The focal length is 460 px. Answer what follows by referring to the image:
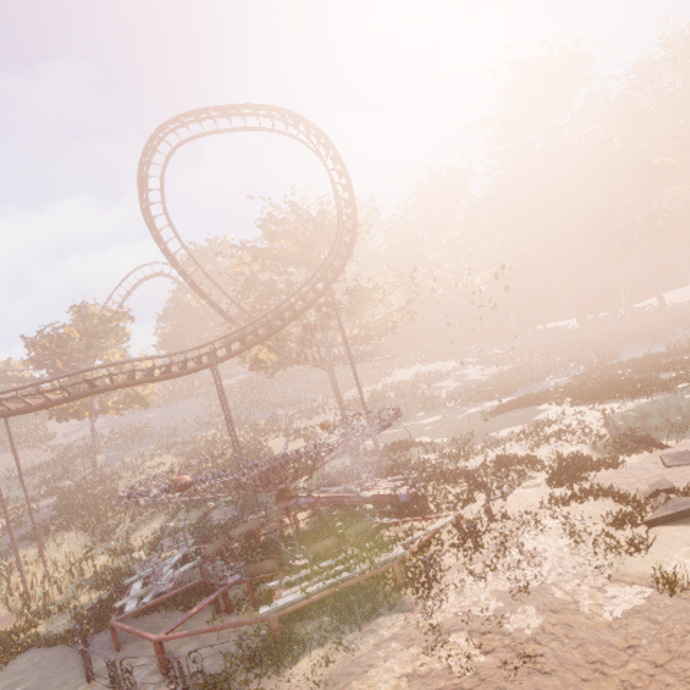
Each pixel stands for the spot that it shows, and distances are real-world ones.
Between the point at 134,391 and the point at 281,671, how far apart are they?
37.5m

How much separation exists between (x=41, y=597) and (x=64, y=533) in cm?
1328

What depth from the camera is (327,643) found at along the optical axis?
9457mm

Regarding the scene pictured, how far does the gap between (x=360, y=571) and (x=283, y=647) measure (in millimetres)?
2461

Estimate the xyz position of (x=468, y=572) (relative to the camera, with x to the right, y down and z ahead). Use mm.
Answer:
(3034, 5564, 10758)

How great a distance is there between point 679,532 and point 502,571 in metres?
4.41

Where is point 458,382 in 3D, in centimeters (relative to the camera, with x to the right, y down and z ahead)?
(1272, 430, 5022)

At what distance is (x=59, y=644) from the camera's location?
14.9 metres

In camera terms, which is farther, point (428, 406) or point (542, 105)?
point (542, 105)

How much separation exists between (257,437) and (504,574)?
38.3 metres

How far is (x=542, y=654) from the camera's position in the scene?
720 centimetres

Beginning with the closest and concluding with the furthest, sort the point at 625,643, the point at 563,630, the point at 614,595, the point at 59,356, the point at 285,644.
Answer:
the point at 625,643 → the point at 563,630 → the point at 614,595 → the point at 285,644 → the point at 59,356

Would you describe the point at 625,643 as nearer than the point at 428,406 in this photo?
Yes

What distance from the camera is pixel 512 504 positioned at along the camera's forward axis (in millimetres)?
14573

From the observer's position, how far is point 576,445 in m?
19.0

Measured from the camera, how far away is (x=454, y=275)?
65.4m

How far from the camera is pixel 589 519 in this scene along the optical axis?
11993mm

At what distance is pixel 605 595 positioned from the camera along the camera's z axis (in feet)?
28.6

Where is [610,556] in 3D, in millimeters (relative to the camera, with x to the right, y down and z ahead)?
(6127, 4903, 10030)

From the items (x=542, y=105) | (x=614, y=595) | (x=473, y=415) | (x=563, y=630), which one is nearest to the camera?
(x=563, y=630)

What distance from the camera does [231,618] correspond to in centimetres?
1331

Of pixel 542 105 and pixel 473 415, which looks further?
pixel 542 105

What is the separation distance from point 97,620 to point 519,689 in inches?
568
